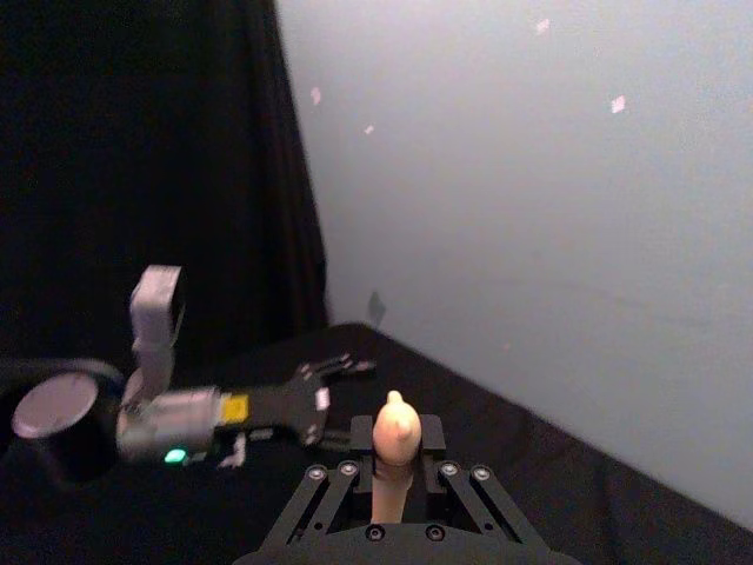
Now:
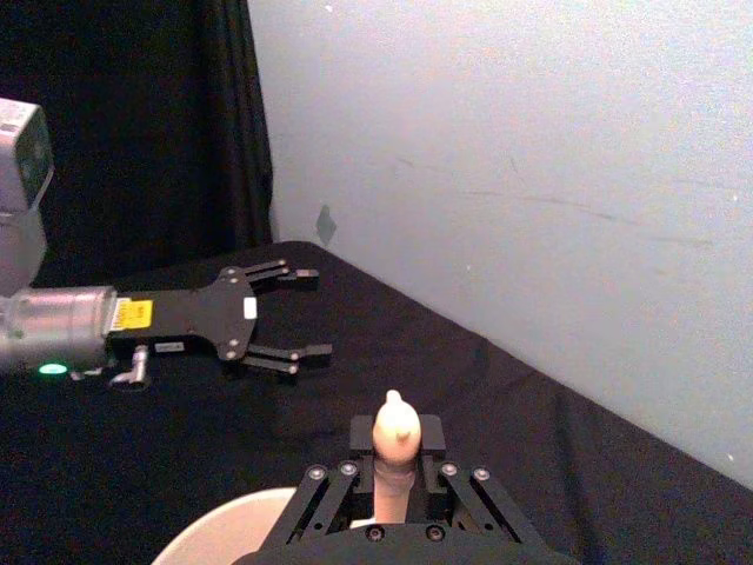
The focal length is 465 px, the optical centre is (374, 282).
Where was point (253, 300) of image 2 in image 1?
[325, 391]
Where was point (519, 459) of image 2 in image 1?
[566, 522]
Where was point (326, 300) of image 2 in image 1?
[382, 379]
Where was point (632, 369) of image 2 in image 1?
[663, 434]
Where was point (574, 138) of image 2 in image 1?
[585, 237]
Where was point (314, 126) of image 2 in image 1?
[362, 224]
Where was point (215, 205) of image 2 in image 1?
[277, 294]
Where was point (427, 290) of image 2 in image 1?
[473, 365]
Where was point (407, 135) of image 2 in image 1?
[444, 233]
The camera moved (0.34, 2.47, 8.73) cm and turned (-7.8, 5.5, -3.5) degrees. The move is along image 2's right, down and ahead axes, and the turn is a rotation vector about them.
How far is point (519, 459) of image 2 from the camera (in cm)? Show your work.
In image 1: (566, 522)
Lens distortion: small
With the camera's turn undone = (566, 522) rotated by (7.8, -5.5, 3.5) degrees = (495, 449)
Parallax in x = 495 - 519 = -24 px
Pixels from centre = 495 - 374 = 121 px
Depth = (focal length × move right - pixels from centre × move ahead) / parallax = (465 × 0.34 - 121 × 8.73) / (-24) = (158.1 - 1056.33) / (-24) = -898.23 / (-24) = 37.4 cm
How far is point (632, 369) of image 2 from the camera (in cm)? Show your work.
In image 1: (663, 434)
Lens distortion: small
With the camera's turn undone = (663, 434) rotated by (7.8, -5.5, 3.5) degrees = (589, 375)
Parallax in x = 589 - 632 = -43 px
Pixels from centre = 589 - 374 = 215 px
Depth = (focal length × move right - pixels from centre × move ahead) / parallax = (465 × 0.34 - 215 × 8.73) / (-43) = (158.1 - 1876.95) / (-43) = -1718.85 / (-43) = 40.0 cm
